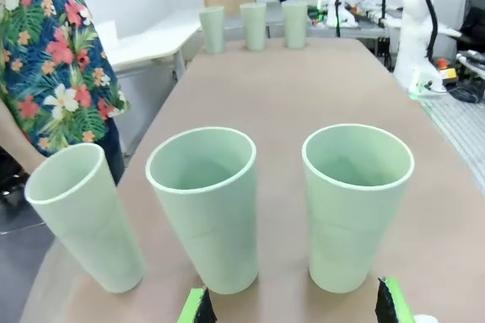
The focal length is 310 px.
> Of the right or left border of the picture, which does the cup sit nearer to?
right
> Suppose the ribbed metal strip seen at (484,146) and the cup were shifted, keeping their distances from the camera, so it looked straight through both. Which would be at the back, the cup or the ribbed metal strip?
the ribbed metal strip
> If the cup were in the middle of the frame, which direction, right or left, would the camera turn to put the ribbed metal strip there instead?
right
> Is it correct to say that the cup sits farther from the camera than the ribbed metal strip?
no
> Poking the ribbed metal strip so it moves away from the image's vertical centre line: left or right side?
left
